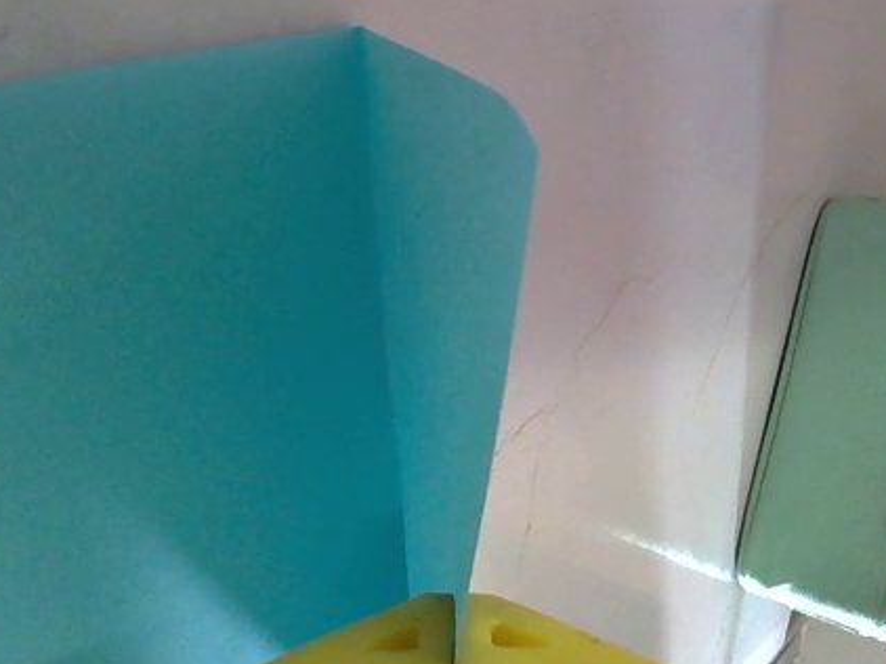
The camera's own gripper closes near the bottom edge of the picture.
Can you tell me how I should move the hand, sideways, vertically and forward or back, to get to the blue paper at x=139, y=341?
left 46 mm, up 18 mm and forward 39 mm
